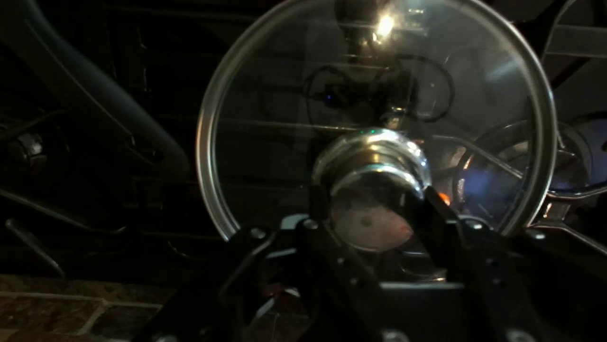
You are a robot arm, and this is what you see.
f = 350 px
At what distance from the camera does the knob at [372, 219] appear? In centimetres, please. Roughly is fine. Somewhere near 16 cm.
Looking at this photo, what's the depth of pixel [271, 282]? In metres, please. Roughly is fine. 0.12 m from the camera.
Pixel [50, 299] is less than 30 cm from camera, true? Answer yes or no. No
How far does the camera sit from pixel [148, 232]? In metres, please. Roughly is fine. Approximately 0.28 m.
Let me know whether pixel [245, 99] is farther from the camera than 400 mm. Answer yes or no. No
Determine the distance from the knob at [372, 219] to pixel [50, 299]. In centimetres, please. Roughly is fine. I'd say 42 cm.
